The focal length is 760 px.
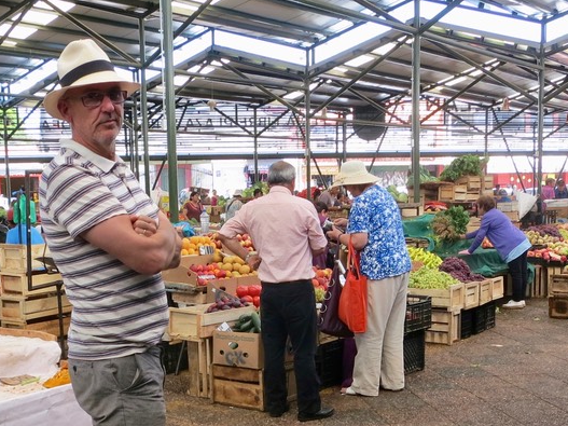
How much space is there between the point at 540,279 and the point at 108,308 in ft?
33.5

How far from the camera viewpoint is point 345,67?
70.8 ft

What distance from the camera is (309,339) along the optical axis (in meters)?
5.54

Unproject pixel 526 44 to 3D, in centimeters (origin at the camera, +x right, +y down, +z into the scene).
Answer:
(579, -397, 1928)

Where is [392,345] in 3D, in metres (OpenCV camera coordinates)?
(0.90, 1.11, 6.32)

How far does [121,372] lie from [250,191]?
15.9 meters

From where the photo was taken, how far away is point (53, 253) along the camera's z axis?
2.36 meters

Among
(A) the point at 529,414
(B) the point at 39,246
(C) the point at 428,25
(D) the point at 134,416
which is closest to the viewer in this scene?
(D) the point at 134,416

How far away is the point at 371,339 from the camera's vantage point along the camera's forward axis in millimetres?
6161

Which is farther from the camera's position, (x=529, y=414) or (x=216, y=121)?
(x=216, y=121)

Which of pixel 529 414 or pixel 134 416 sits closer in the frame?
pixel 134 416

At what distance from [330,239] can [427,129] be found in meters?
27.3

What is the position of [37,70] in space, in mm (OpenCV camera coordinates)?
(-6806, -3883, 21073)

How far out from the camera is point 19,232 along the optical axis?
800 cm

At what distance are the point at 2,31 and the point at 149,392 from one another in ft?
51.1

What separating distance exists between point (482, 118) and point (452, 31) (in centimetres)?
2076

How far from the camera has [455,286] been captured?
842 centimetres

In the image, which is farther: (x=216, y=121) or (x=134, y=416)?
(x=216, y=121)

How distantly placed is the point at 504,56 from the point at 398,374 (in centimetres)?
1470

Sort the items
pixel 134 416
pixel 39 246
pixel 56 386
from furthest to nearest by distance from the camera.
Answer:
pixel 39 246 > pixel 56 386 > pixel 134 416

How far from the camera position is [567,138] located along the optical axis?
135 ft

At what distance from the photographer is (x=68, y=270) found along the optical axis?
2322 millimetres

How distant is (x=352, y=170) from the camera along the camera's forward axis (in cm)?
627
